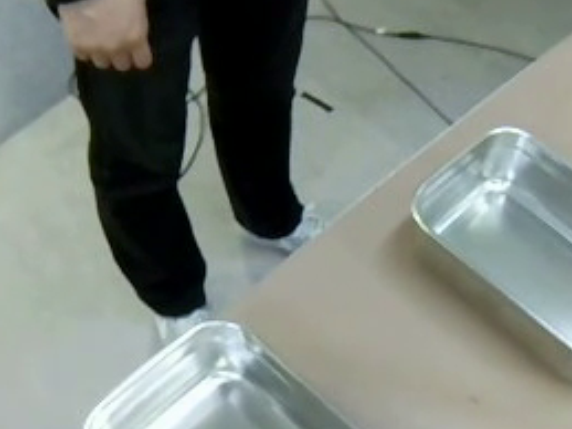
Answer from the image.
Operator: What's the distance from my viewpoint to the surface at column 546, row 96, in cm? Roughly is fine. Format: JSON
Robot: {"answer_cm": 69}
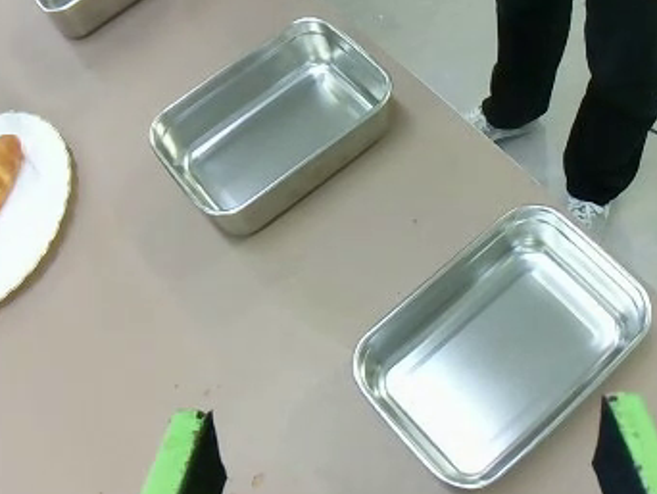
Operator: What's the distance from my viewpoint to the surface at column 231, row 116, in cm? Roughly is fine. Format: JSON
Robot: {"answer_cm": 61}
